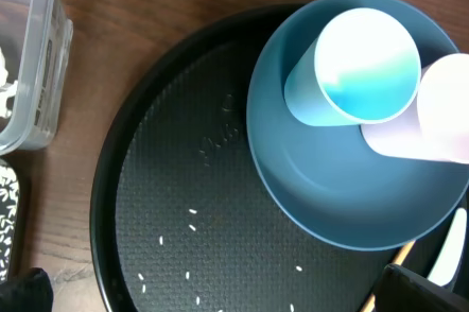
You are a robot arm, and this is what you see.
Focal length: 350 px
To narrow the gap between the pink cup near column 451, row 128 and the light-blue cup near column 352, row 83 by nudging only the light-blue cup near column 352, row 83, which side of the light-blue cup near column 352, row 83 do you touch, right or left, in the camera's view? left
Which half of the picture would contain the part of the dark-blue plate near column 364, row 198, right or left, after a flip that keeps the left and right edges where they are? right
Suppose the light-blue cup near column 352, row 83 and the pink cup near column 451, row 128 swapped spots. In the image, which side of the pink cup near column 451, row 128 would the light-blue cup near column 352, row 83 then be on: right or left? right
